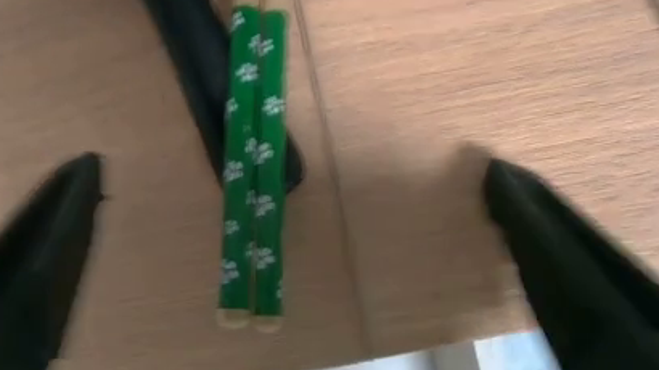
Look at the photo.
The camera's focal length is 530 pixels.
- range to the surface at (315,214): 14.2 centimetres
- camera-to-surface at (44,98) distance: 13.7 centimetres
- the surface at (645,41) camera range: 15.2 centimetres
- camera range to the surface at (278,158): 12.8 centimetres
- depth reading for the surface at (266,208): 12.5 centimetres
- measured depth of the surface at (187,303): 13.8 centimetres
